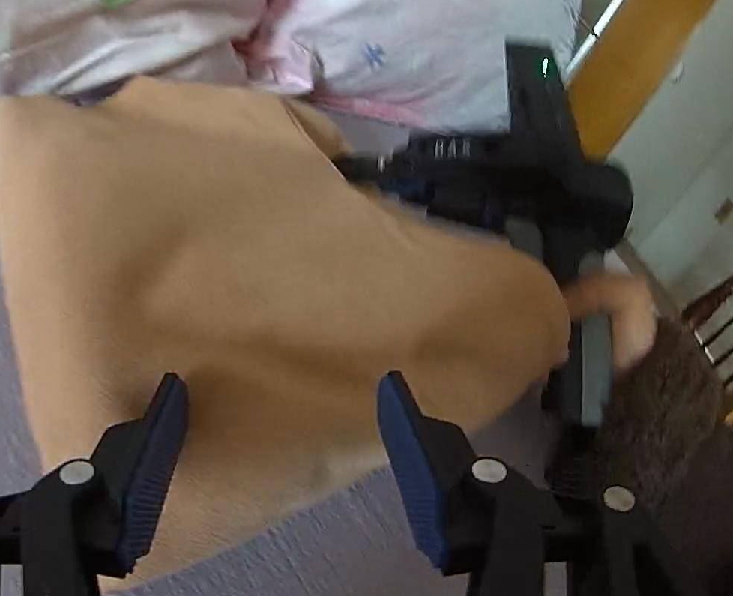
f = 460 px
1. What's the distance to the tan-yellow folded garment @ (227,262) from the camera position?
Looks like 15.9 centimeters.
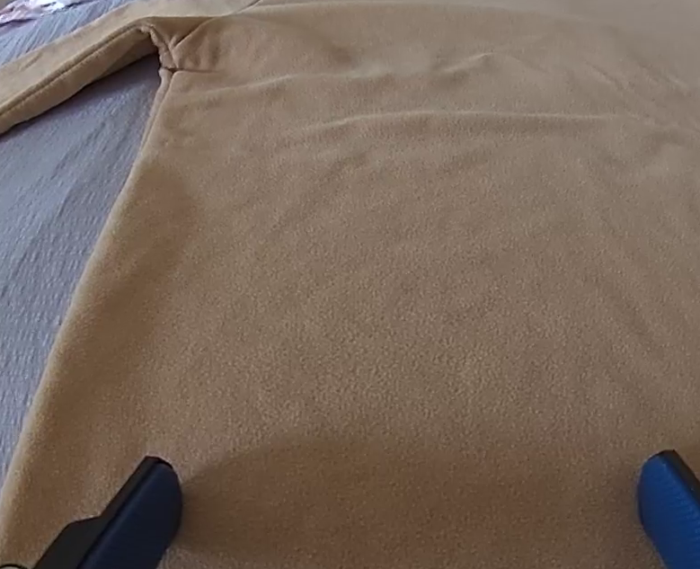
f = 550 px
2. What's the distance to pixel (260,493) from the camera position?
Looks like 11.5 centimeters.
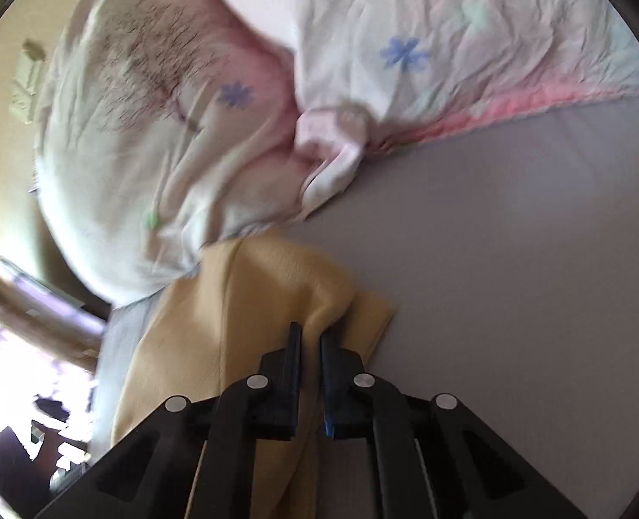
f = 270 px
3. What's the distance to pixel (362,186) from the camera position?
Looks like 18.8 centimeters.
